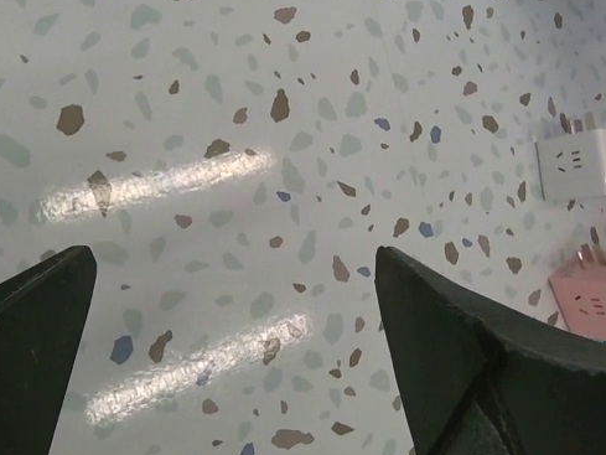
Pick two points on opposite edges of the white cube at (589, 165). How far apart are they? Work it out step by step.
Actual span ≈ 5.8 cm
Endpoints: (588, 131), (591, 197)
Span in the image = √((591 - 588)² + (197 - 131)²) = 66 px
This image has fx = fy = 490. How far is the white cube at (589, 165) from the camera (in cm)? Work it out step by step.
Depth = focal length × actual span / span in the image = 490 × 5.8 / 66 = 43.1 cm
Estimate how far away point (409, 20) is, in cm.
41.0
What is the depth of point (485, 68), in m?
0.45
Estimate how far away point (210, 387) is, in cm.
29.2
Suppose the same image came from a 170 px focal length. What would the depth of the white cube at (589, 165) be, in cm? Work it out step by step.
Depth = focal length × actual span / span in the image = 170 × 5.8 / 66 = 14.9 cm
